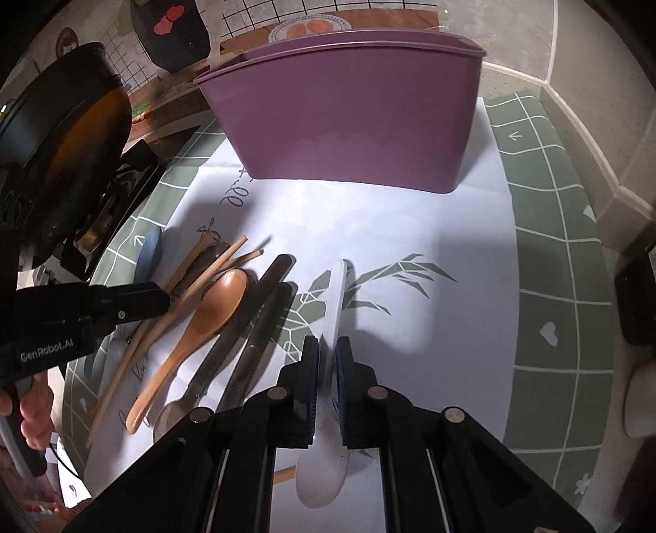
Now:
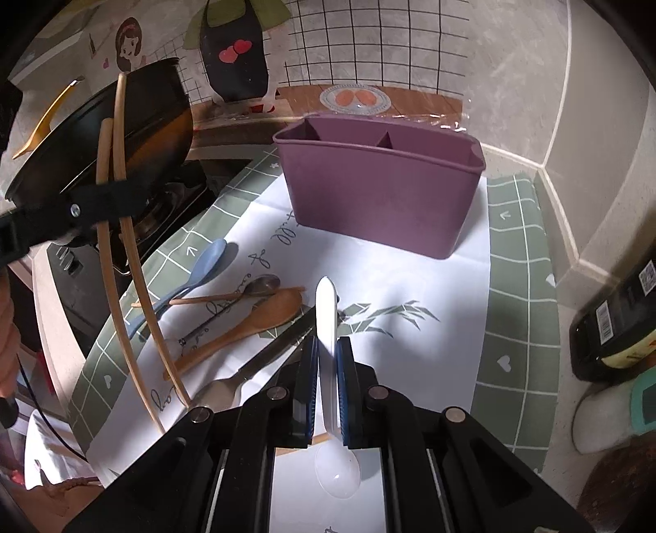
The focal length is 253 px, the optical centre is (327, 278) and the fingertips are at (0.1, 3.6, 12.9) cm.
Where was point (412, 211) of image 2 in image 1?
[395, 130]
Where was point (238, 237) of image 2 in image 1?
[185, 210]
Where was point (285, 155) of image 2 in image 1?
[213, 94]
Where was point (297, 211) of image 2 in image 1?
[245, 162]
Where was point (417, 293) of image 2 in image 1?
[418, 243]
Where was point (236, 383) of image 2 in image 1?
[189, 404]
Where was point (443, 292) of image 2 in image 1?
[455, 237]
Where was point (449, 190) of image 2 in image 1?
[441, 86]
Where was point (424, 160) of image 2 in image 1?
[396, 46]
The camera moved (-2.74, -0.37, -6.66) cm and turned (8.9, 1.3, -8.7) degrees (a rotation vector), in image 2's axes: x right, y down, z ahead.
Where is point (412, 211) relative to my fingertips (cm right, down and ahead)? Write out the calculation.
Match in image 1: (395, 130)
Lens distortion: too large to triangulate
Depth ≈ 20.6 cm
Right of the camera ≈ 7.4 cm
Down from the camera ≈ -5.8 cm
Offset = (right, down, depth) - fingertips = (7.4, -5.8, 20.6) - (0.1, 3.6, 12.9) = (7.3, -9.4, 7.7) cm
Would the fingertips close on that exact spot? no
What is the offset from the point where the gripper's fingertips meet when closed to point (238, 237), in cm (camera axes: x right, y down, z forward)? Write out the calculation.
Match in image 1: (185, 210)
Lens distortion: too large to triangulate
Depth ≈ 28.6 cm
Right of the camera ≈ -10.7 cm
Down from the camera ≈ -4.9 cm
Offset = (right, down, depth) - fingertips = (-10.7, -4.9, 28.6) - (0.1, 3.6, 12.9) = (-10.8, -8.5, 15.7) cm
Would the fingertips close on that exact spot? no
